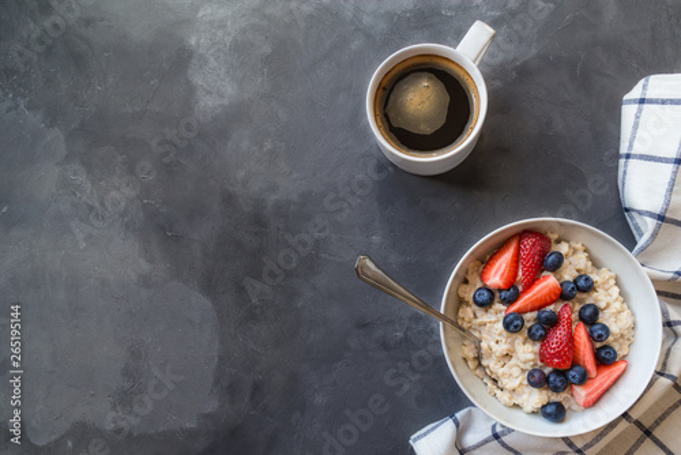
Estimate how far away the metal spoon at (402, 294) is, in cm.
67.5
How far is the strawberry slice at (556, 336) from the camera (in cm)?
65.6
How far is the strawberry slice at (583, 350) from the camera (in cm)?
66.1
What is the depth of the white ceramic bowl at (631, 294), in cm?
67.0
